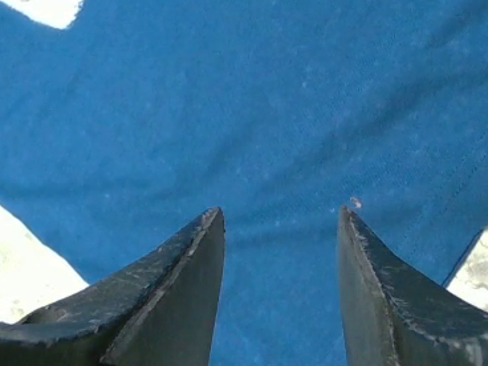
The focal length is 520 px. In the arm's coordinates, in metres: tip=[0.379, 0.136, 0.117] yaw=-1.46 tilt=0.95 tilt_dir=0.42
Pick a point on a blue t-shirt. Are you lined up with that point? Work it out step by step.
Blue t-shirt: pixel (326, 41)
Going straight down, the gripper lands at: (375, 199)
Error right in the picture ≈ -0.023 m
Error up in the picture ≈ 0.076 m
Picture right, in the arm's axes = (cos(yaw), sin(yaw)) = (cos(-1.46), sin(-1.46)) = (0.111, -0.994)
Picture up, in the arm's axes = (-sin(yaw), cos(yaw)) = (0.994, 0.111)
Move = error right × picture right + error up × picture up = -0.023 × (0.111, -0.994) + 0.076 × (0.994, 0.111) = (0.073, 0.031) m
Goal = tip + move = (0.379, 0.136) + (0.073, 0.031) = (0.452, 0.167) m
Distance to move = √(0.073² + 0.031²) = 0.079 m
Lined up (within 0.02 m)? 0.079 ≥ 0.02, so no
